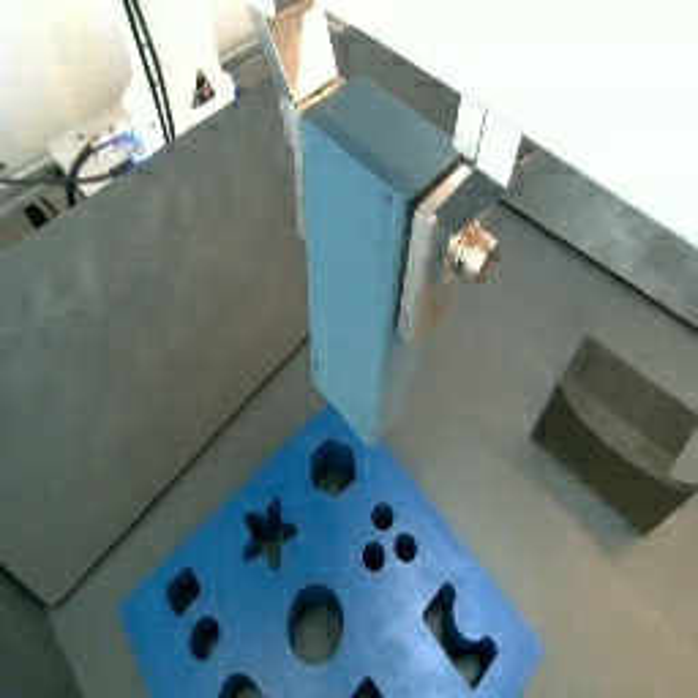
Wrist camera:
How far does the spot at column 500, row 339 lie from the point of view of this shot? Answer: 50.7 centimetres
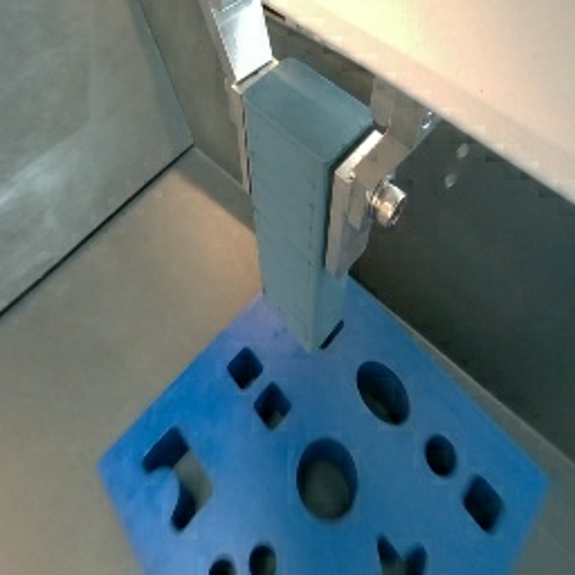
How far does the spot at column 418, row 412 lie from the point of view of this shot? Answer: 26.1 centimetres
